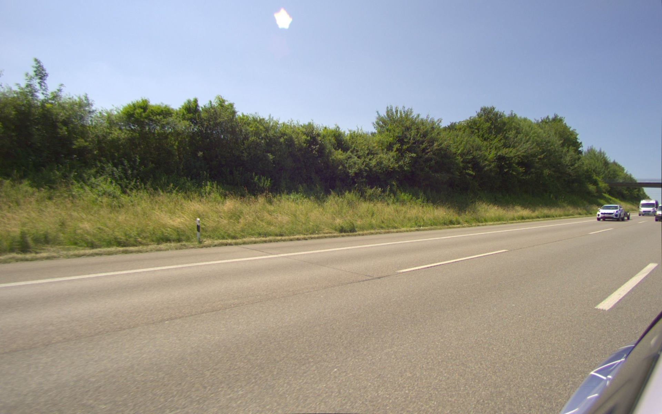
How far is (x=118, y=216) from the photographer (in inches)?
534

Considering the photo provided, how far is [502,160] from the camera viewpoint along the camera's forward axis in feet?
151

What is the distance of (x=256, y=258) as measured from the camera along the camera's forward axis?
31.0ft

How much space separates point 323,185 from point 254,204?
7.49 m

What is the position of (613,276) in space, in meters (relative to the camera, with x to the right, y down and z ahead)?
(6.03, 1.48, 7.18)

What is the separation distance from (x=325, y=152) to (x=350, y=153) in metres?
3.30

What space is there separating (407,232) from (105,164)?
15.9 m

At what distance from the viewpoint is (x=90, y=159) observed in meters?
17.2

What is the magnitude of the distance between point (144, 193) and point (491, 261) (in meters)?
14.8

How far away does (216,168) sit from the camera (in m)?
21.0

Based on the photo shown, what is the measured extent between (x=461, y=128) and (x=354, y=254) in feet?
156

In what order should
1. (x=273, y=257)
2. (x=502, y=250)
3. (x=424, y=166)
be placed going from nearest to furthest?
(x=273, y=257)
(x=502, y=250)
(x=424, y=166)

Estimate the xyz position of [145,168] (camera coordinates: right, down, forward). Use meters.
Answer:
(-9.46, -1.75, 17.85)

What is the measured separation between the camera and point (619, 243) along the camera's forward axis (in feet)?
44.4

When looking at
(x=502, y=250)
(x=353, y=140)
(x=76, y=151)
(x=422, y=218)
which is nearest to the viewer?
(x=502, y=250)

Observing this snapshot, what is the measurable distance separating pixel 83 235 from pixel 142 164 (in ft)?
25.5

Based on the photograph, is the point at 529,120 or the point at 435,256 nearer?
the point at 435,256

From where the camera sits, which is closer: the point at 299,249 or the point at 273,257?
the point at 273,257

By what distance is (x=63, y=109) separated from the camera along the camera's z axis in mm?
16277

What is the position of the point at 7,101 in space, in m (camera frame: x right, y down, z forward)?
(-13.69, -4.21, 14.70)

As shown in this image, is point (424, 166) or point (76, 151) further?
point (424, 166)

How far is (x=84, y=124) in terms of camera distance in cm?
1731

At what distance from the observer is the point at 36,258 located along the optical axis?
9309 mm
